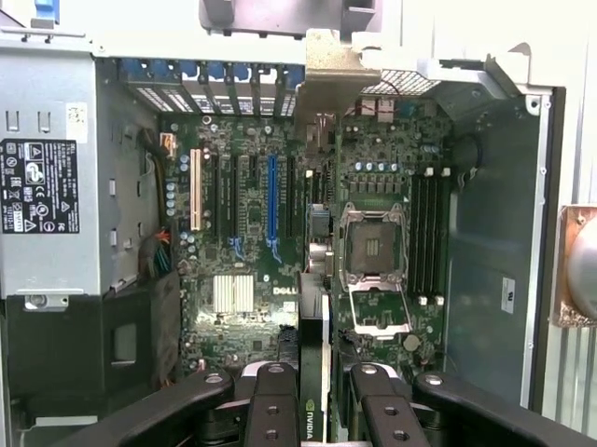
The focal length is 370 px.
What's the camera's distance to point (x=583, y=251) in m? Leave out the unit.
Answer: 0.450
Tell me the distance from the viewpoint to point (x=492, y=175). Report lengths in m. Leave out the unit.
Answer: 0.348
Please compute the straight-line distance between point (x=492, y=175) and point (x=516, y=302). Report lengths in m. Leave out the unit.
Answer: 0.120
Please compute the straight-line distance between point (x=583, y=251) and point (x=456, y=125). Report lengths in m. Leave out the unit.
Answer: 0.231
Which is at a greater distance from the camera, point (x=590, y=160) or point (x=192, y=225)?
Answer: point (x=590, y=160)
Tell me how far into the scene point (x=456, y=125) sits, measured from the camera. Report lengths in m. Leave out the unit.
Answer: 0.411
